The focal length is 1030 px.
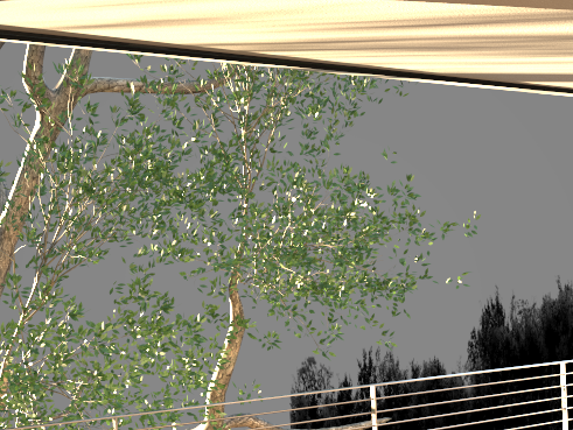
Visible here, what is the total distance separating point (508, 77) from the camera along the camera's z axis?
17.5 ft

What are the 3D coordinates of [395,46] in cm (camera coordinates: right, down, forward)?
(43, -66, 406)

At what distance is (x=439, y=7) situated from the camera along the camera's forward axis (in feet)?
9.57

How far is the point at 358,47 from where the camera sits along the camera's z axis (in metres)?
4.19

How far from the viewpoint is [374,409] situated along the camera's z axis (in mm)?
6340

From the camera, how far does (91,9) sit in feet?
11.4

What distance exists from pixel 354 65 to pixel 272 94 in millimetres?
4662

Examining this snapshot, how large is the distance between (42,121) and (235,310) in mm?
3797

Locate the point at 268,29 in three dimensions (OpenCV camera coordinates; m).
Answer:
(-0.06, -0.66, 3.75)

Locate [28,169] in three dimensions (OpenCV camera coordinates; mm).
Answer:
(-3151, -544, 13284)

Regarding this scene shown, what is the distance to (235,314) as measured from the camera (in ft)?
36.5

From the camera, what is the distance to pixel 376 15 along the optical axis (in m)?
3.18

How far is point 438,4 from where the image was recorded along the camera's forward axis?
9.35ft

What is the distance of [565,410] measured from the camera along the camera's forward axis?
7.14 m
